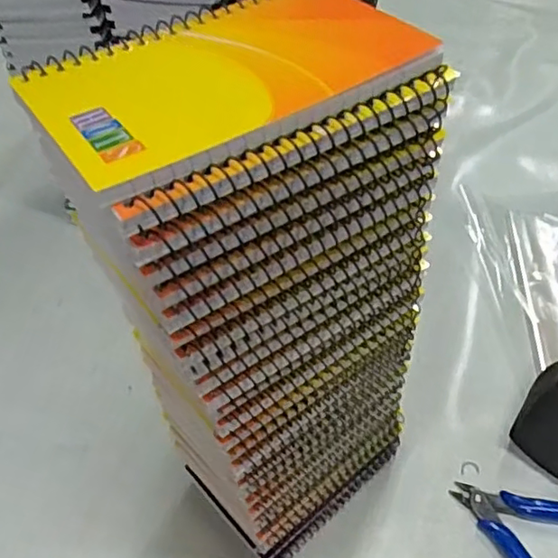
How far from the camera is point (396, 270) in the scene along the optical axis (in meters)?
0.273

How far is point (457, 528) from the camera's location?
1.283ft

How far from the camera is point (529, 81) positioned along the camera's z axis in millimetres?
833

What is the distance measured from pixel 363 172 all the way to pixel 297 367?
0.333ft

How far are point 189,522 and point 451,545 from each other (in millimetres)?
184

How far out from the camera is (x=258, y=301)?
0.223m

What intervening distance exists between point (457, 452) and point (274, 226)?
0.992 ft

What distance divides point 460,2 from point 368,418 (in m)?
0.853

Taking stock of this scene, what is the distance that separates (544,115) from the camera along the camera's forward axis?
0.766 meters

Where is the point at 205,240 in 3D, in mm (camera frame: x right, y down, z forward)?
(-23, -12, 188)

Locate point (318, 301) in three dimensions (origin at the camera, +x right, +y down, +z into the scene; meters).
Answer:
(0.017, 0.010, 0.250)

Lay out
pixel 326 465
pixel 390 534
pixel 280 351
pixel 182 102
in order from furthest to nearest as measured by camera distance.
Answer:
pixel 390 534
pixel 326 465
pixel 280 351
pixel 182 102

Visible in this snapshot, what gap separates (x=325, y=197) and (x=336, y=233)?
0.021m

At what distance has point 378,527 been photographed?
15.69 inches

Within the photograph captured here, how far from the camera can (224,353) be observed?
0.753 ft

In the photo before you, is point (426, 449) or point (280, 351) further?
point (426, 449)

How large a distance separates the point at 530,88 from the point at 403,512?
65.4cm

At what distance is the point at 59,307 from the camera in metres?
0.550

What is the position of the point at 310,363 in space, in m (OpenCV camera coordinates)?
(0.015, 0.040, 0.275)

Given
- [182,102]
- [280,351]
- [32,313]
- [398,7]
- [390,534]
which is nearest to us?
[182,102]

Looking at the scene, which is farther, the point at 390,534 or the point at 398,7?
the point at 398,7

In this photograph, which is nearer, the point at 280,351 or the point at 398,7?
the point at 280,351

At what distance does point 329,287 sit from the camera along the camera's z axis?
247 millimetres
